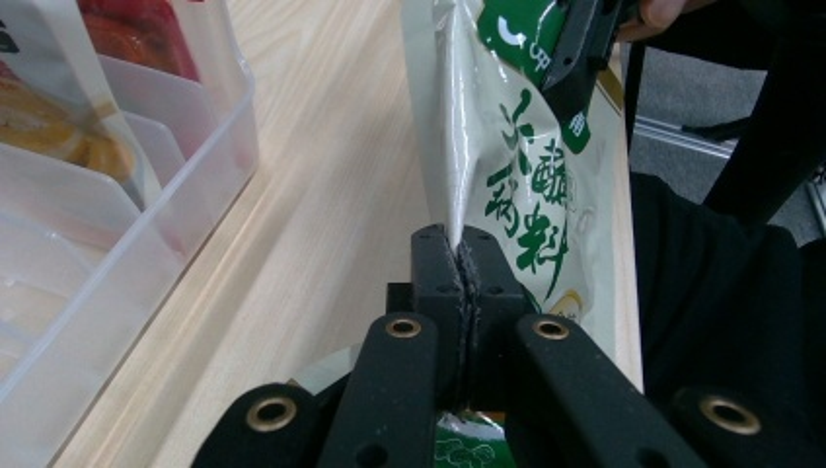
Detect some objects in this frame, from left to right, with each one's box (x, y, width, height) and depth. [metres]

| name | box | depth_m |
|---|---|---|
| clear plastic bin | [0, 4, 257, 462] | 0.181 |
| red food packet | [78, 0, 121, 80] | 0.180 |

